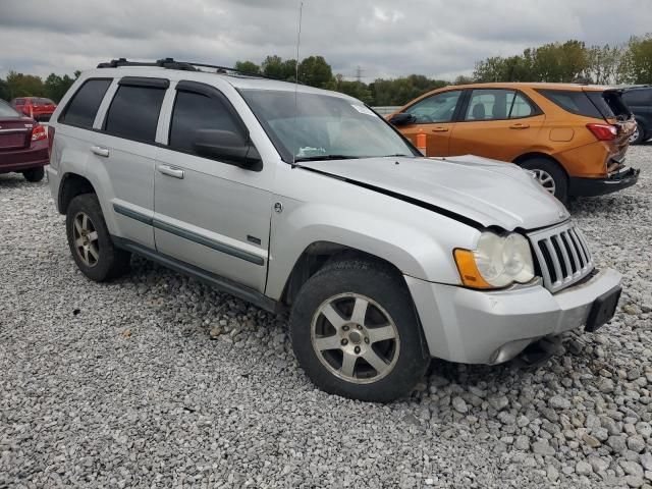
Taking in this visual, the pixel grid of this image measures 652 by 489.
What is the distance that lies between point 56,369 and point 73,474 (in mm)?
1014

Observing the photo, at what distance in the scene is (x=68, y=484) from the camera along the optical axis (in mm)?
2275

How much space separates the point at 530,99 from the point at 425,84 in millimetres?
48275

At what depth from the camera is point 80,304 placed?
13.5 feet

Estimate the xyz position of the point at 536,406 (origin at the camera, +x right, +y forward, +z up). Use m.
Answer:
(1.13, 2.88, -0.87)

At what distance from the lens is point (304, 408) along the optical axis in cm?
282

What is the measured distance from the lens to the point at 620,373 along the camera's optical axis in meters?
3.19

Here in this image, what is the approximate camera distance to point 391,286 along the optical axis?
2590 mm

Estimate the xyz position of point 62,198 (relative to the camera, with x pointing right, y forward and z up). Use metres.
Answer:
(-2.26, 4.60, 0.40)

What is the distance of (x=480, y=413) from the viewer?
284 cm

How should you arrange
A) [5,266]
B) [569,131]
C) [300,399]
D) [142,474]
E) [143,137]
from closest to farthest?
[142,474], [300,399], [143,137], [5,266], [569,131]

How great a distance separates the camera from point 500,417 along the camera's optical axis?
2787 mm

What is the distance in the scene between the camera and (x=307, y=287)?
2.86 metres

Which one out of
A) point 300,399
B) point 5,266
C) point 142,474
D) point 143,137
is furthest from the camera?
point 5,266

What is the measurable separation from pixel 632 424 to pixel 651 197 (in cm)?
680

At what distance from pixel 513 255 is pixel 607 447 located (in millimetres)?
1045

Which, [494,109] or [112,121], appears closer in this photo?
[112,121]

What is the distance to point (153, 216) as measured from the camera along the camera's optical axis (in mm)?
3719

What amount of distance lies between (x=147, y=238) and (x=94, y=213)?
73cm

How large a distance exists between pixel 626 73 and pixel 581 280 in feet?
180

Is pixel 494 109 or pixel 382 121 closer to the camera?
pixel 382 121

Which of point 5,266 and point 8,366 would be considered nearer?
point 8,366

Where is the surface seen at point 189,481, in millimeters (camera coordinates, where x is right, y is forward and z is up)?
(-584, 2303, -1017)
